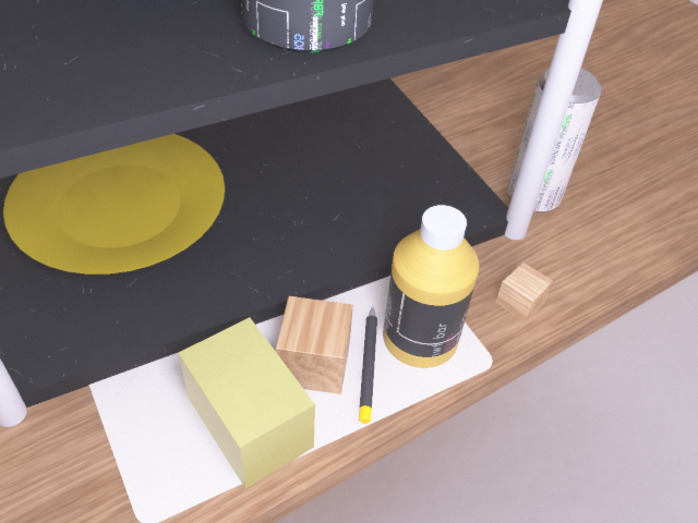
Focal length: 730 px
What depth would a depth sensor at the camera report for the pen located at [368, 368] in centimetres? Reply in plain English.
The camera is 55.9cm from the pen located at [368, 368].
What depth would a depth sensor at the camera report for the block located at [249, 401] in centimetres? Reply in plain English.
The camera is 47.8cm from the block located at [249, 401].
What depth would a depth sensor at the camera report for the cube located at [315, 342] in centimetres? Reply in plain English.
The camera is 52.4cm from the cube located at [315, 342].
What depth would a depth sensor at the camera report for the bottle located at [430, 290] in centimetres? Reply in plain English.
The camera is 50.4cm from the bottle located at [430, 290].
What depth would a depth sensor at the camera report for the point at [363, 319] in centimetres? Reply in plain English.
The camera is 60.2cm from the point at [363, 319].
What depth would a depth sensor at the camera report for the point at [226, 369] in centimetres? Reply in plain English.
The camera is 49.3cm from the point at [226, 369].
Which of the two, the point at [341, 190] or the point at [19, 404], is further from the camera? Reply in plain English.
the point at [341, 190]
